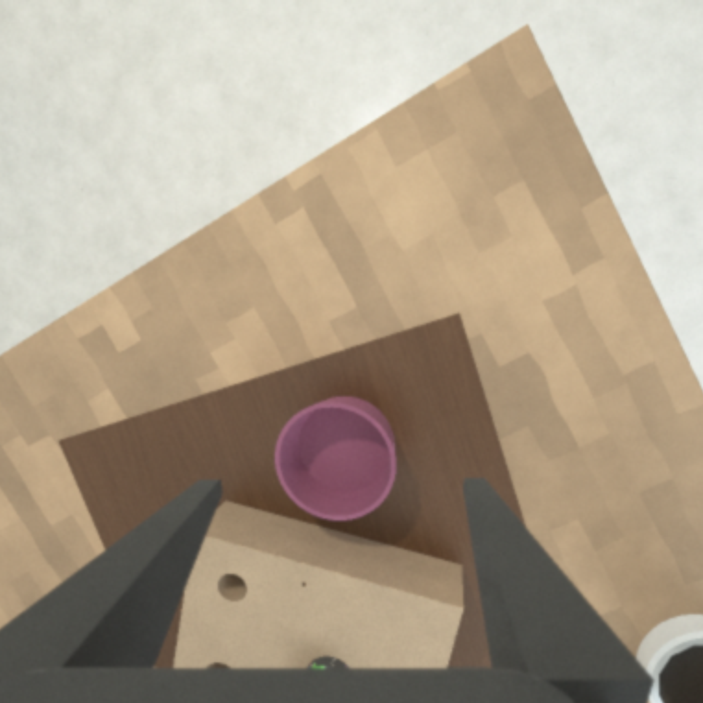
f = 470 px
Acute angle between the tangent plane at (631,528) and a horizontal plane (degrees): 0°
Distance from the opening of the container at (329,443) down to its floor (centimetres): 3.2 cm
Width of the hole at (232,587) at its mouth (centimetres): 2.4 cm
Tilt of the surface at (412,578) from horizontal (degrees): 90°
